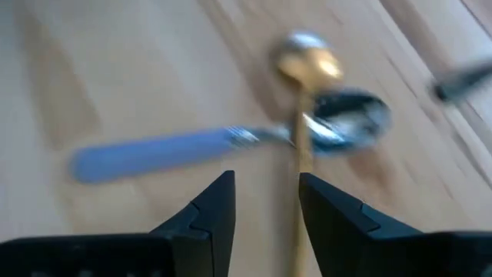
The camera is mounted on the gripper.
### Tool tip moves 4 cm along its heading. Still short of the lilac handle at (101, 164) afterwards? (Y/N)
N

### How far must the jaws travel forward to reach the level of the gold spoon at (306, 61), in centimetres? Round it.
The gold spoon at (306, 61) is 5 cm ahead.

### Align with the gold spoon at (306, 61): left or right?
For the gold spoon at (306, 61), it's right.

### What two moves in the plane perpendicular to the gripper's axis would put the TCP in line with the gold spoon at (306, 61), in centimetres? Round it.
The in-plane displacement from the gripper axis to the gold spoon at (306, 61) amounts to 2 cm to the right and 5 cm up.

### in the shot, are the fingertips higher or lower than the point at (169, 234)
In the shot, the fingertips appear higher than the point at (169, 234).

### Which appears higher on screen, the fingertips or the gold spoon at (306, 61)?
In the image, the gold spoon at (306, 61) appears higher than the fingertips.

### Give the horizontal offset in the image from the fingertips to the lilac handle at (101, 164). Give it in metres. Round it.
For the lilac handle at (101, 164): 0.09 m to the left.

